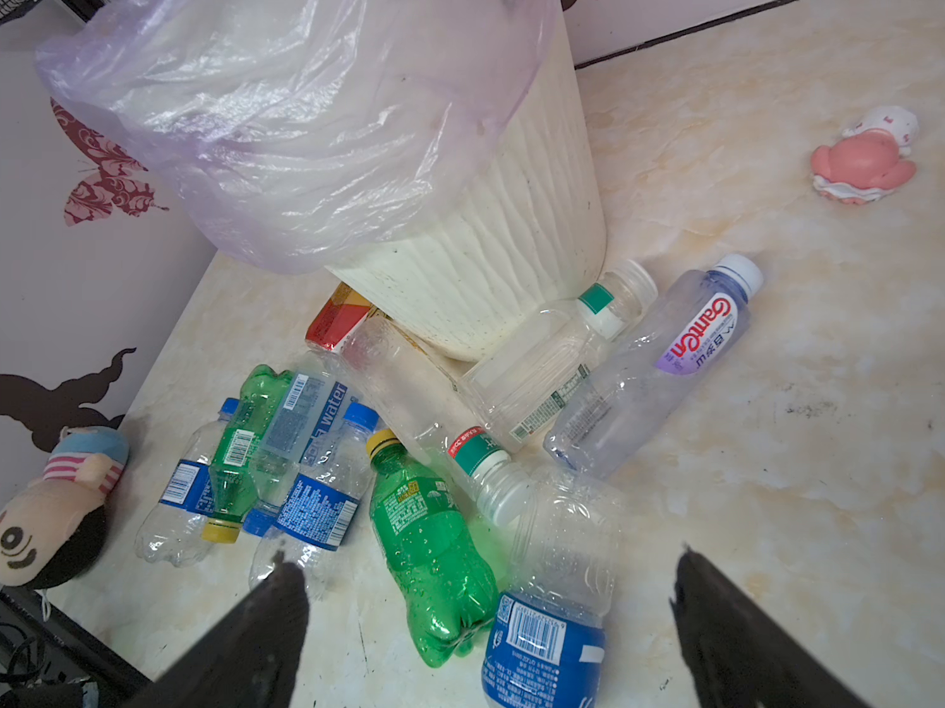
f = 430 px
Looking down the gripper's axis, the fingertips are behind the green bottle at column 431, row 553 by 131mm.
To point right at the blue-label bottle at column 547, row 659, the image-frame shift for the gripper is down.
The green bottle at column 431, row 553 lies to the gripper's left.
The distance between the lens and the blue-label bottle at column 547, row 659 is 223mm.
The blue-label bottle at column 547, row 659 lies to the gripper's right.
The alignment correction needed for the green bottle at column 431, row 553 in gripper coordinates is 42mm to the left and 156mm down.
